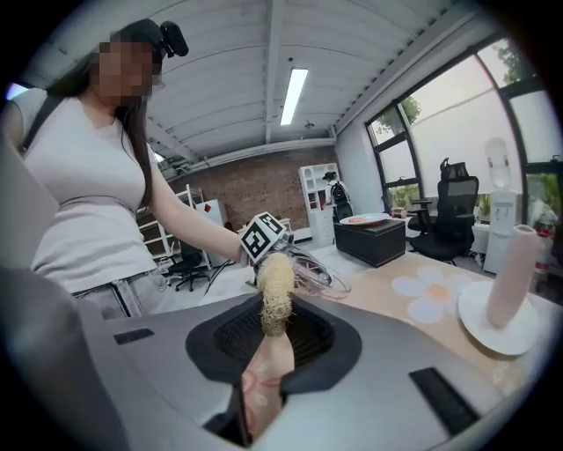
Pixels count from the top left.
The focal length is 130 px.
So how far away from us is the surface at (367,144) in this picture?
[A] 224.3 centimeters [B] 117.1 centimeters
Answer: A
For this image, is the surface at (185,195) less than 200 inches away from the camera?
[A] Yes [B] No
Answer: A
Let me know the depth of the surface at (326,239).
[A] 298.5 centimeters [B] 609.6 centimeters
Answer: A
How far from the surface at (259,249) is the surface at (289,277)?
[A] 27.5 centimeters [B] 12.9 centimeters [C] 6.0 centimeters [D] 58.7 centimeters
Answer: B
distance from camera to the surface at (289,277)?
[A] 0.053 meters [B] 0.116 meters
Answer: B
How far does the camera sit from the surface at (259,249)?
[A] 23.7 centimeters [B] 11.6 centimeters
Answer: A
